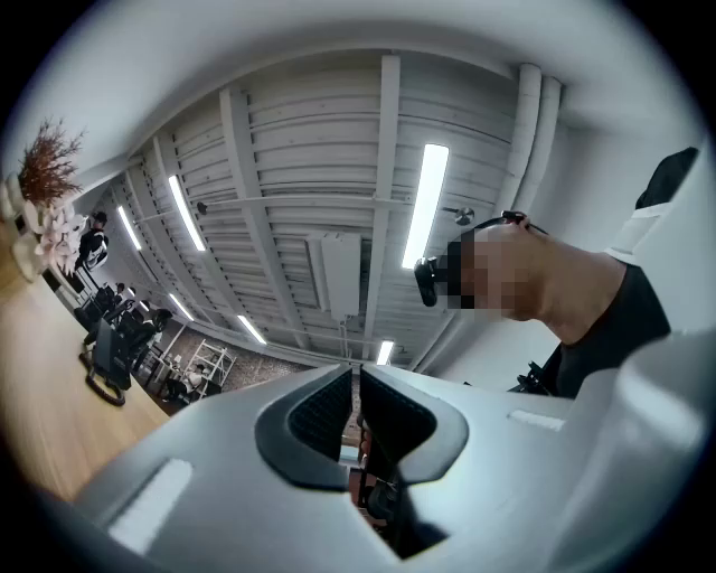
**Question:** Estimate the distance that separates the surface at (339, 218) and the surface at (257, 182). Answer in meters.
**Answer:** Around 1.22 metres.

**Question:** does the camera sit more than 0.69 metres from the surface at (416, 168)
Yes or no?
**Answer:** yes

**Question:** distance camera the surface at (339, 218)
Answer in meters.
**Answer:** The surface at (339, 218) sits about 2.12 metres away.

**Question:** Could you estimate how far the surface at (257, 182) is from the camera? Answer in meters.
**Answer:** Estimated at 1.85 metres.

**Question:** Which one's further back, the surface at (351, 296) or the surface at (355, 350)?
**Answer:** The surface at (355, 350) is deeper.

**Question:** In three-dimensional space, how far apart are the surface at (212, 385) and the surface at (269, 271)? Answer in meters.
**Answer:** It's about 2.24 metres.

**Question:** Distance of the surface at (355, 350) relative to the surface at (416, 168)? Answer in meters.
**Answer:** Roughly 4.12 metres.

